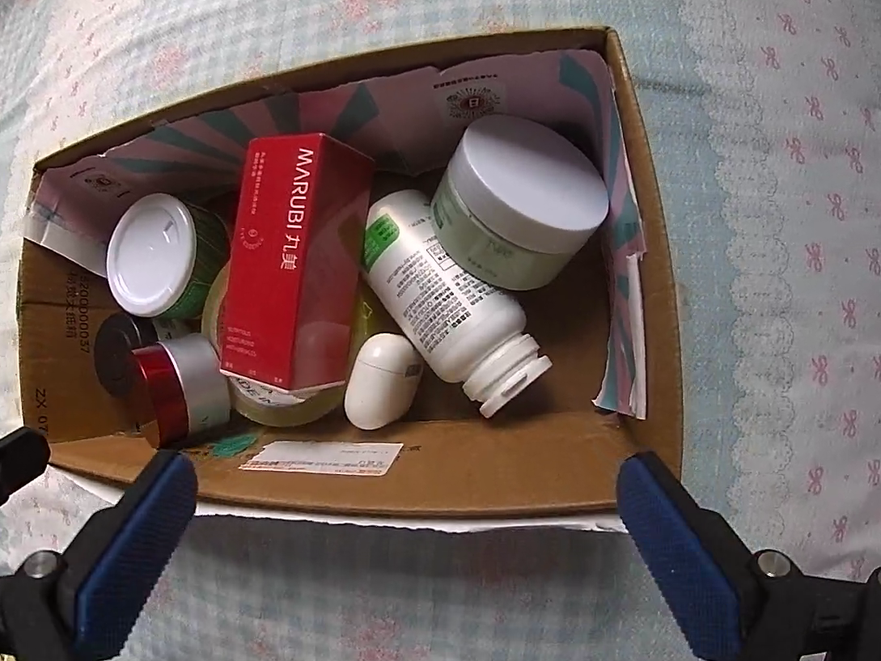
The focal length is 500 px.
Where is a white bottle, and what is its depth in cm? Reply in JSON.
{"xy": [444, 297], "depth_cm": 20.6}
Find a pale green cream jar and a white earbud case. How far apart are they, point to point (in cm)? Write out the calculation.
Pale green cream jar: pixel (517, 204), depth ≈ 17.8 cm
White earbud case: pixel (381, 382), depth ≈ 21.1 cm
Gap in the image plane ≈ 8.7 cm
Depth gap = 21.1 - 17.8 = 3.3 cm
Total distance = √(gap in the image plane² + depth gap²) = √(8.7² + 3.3²) = 9.3 cm
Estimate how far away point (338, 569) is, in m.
0.259
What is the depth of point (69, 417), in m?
0.245
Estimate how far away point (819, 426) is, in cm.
19.5
